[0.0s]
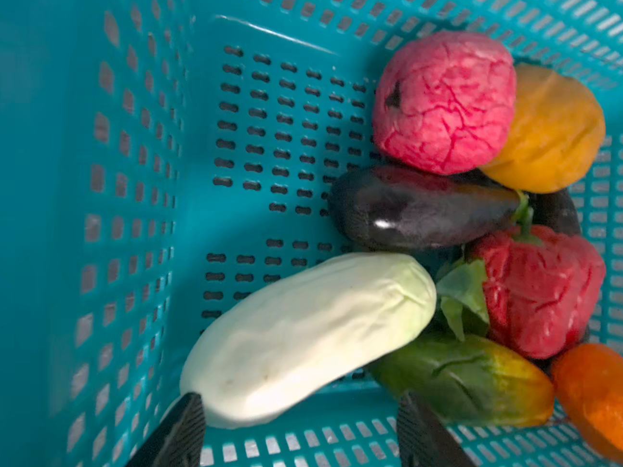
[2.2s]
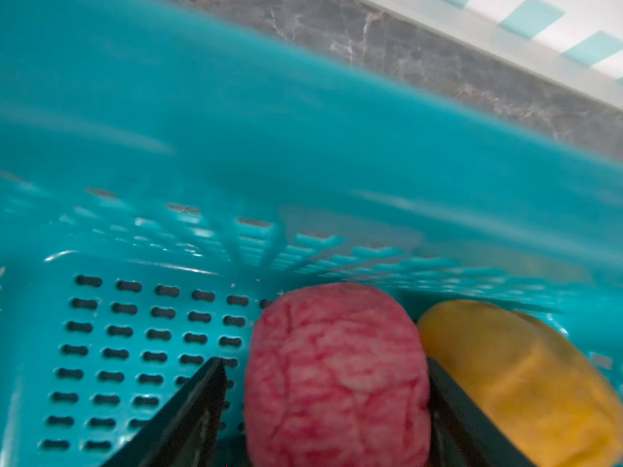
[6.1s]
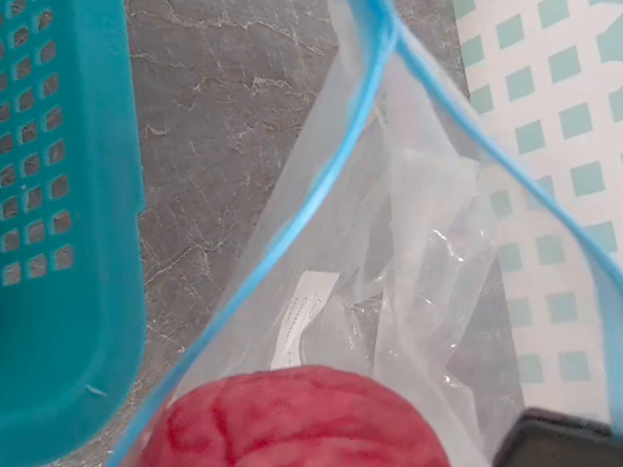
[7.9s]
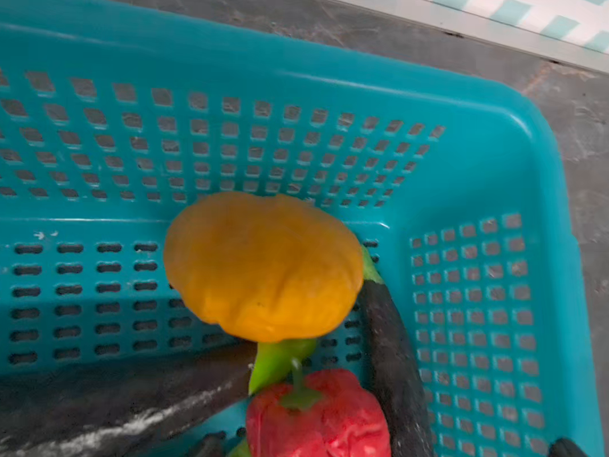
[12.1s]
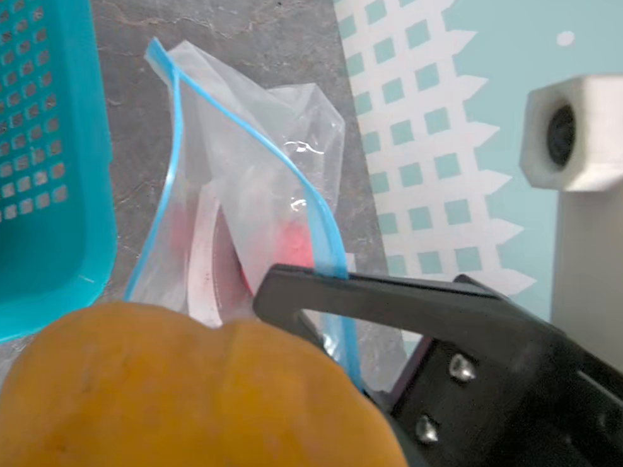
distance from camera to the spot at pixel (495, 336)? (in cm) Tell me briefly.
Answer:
13.7 centimeters from the camera.
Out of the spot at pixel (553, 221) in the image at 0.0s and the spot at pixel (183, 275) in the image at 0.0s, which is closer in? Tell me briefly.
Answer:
Closer: the spot at pixel (183, 275) in the image at 0.0s
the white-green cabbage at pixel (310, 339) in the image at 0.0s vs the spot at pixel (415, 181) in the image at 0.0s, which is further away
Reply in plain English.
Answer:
Looks like the spot at pixel (415, 181) in the image at 0.0s.
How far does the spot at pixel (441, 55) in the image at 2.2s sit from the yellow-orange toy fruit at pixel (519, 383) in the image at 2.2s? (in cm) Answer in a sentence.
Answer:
It comes to 15.8 centimeters.
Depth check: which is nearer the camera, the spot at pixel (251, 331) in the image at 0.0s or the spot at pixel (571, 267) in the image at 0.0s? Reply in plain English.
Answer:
The spot at pixel (251, 331) in the image at 0.0s, it seems.
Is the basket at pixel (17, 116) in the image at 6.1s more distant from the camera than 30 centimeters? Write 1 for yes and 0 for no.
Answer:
0
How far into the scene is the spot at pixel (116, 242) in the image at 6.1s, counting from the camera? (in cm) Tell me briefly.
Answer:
Maybe 16.2 centimeters.
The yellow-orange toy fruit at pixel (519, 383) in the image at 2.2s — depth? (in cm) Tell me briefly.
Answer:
Somewhere near 9.2 centimeters.
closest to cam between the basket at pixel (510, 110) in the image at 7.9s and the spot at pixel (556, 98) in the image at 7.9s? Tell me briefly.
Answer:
the basket at pixel (510, 110) in the image at 7.9s
